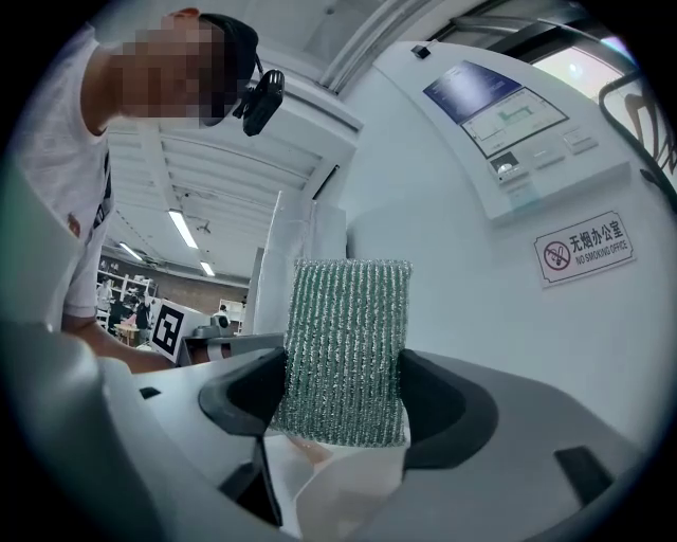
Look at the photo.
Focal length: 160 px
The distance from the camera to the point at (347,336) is 3.4 inches.
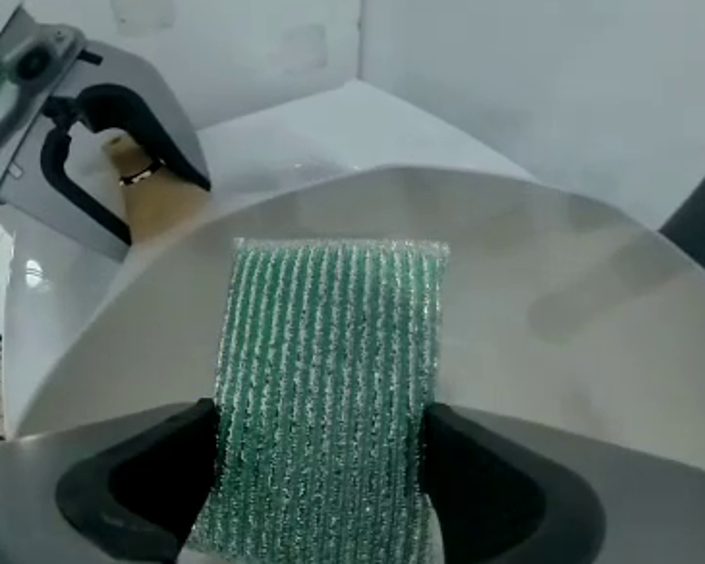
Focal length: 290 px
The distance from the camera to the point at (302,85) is 12.2 inches.
